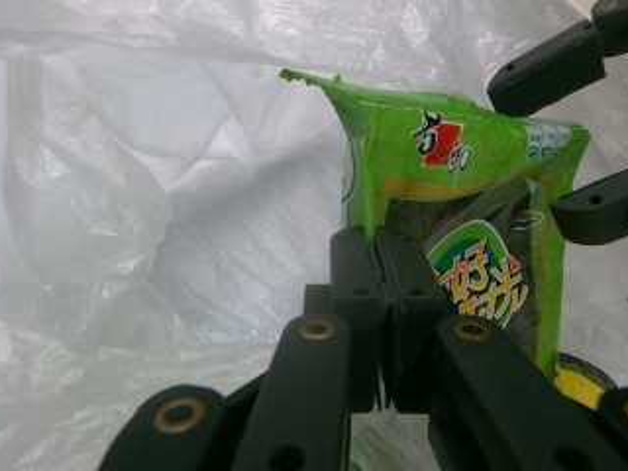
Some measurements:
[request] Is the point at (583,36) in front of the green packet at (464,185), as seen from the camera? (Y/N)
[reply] N
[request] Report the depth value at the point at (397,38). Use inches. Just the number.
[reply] 11.7
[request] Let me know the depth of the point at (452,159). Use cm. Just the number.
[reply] 10.0
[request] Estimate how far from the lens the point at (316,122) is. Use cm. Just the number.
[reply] 23.4
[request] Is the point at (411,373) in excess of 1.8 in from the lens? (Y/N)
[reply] Y
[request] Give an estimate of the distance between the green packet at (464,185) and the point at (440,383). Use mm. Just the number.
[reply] 54
